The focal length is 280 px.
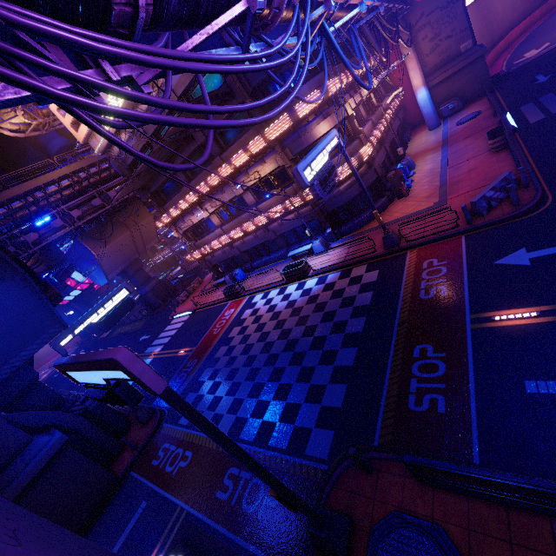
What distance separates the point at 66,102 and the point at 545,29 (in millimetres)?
57298

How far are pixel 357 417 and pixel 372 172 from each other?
1681 centimetres

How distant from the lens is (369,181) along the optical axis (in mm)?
20000

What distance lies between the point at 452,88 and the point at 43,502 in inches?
1776

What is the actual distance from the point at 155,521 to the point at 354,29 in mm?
23236

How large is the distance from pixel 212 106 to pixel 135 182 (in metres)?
22.8

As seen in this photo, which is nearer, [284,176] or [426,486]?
[426,486]

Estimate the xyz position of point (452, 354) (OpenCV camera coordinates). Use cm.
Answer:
(581, 253, 927)

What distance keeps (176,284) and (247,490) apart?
42381 millimetres

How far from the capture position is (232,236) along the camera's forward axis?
83.5ft

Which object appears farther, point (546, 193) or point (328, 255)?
point (328, 255)

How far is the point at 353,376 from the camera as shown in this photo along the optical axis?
35.9ft

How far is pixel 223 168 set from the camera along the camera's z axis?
21078 mm

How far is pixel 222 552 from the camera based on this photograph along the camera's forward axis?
4445mm

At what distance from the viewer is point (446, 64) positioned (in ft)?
94.3

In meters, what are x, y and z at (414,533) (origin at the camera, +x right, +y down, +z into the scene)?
(3.06, 5.71, 6.21)

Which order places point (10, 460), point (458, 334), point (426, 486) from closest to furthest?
1. point (426, 486)
2. point (458, 334)
3. point (10, 460)

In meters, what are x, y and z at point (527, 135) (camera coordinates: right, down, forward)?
(15.61, -8.88, 17.38)

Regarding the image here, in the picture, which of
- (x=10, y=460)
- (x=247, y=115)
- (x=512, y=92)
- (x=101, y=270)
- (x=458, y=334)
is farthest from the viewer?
(x=101, y=270)

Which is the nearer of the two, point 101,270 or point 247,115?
point 247,115

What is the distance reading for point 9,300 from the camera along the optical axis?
44.8 feet

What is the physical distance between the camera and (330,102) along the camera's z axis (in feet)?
60.2

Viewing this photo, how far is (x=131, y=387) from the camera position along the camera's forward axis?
21.2 feet
